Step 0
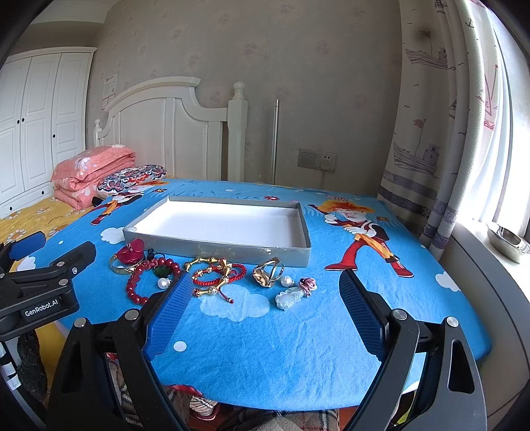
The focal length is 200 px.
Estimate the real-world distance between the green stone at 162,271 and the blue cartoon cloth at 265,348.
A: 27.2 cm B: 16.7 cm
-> B: 16.7 cm
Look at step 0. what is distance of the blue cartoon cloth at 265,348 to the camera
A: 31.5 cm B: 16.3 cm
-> B: 16.3 cm
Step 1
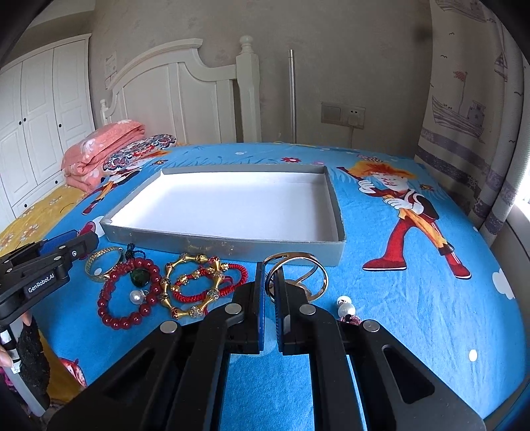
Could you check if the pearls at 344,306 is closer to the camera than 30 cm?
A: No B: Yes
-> B: Yes
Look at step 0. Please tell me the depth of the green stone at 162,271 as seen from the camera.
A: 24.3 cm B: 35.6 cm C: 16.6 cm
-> A: 24.3 cm
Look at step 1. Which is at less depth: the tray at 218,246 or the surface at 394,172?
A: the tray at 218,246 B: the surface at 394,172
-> A: the tray at 218,246
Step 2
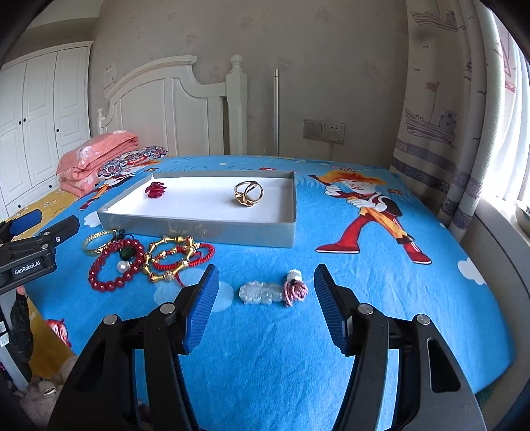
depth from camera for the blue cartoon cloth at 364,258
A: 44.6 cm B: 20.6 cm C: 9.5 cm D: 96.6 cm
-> B: 20.6 cm
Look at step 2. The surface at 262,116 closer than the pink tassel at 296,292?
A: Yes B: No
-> B: No
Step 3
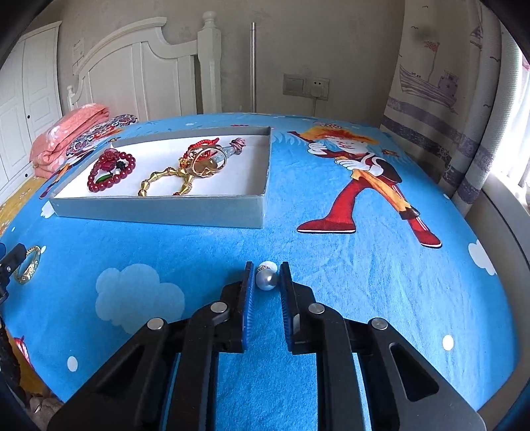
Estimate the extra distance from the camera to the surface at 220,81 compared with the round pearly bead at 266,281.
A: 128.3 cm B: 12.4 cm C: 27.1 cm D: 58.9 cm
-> D: 58.9 cm
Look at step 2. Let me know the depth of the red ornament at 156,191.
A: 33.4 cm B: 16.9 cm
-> A: 33.4 cm
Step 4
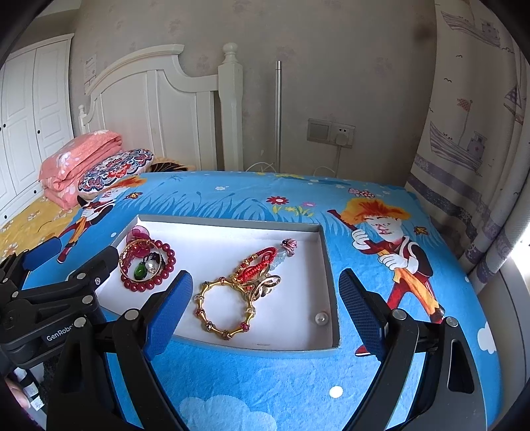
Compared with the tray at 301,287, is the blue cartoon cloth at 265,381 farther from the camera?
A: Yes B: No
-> B: No
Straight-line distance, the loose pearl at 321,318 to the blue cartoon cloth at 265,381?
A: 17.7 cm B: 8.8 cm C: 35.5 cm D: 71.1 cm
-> B: 8.8 cm
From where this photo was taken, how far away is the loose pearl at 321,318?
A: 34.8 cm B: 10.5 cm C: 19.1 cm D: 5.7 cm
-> C: 19.1 cm
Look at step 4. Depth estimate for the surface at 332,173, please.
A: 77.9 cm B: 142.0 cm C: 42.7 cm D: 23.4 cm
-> A: 77.9 cm
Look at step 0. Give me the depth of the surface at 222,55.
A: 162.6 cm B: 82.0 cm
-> B: 82.0 cm
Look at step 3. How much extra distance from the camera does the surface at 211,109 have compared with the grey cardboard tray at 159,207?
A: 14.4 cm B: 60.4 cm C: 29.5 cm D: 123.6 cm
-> B: 60.4 cm
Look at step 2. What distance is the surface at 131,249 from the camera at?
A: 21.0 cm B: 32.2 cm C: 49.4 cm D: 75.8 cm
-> A: 21.0 cm
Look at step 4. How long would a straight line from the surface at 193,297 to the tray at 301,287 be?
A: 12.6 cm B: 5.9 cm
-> A: 12.6 cm
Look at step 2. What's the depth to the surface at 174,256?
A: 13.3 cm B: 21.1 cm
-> B: 21.1 cm
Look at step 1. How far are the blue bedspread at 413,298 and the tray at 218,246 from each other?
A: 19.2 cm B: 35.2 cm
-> A: 19.2 cm
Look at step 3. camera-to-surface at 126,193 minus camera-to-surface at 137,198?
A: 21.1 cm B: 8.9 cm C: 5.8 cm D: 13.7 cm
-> C: 5.8 cm
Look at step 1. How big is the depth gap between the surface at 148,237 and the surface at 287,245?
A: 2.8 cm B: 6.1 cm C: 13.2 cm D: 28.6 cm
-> A: 2.8 cm
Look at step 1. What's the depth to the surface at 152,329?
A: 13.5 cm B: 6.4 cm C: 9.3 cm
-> A: 13.5 cm
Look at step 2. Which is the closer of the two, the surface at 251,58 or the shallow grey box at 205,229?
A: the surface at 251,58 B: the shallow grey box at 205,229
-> B: the shallow grey box at 205,229
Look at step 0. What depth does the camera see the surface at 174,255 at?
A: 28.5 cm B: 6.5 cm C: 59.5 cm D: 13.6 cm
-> A: 28.5 cm
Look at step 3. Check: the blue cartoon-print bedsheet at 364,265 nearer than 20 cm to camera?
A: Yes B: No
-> A: Yes
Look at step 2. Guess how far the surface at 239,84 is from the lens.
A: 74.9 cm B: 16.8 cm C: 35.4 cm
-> A: 74.9 cm
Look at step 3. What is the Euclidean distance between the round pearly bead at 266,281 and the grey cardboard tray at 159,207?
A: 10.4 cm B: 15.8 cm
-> A: 10.4 cm
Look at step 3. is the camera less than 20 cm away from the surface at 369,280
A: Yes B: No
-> A: Yes
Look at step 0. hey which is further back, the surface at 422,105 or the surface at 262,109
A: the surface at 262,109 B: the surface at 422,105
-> A: the surface at 262,109
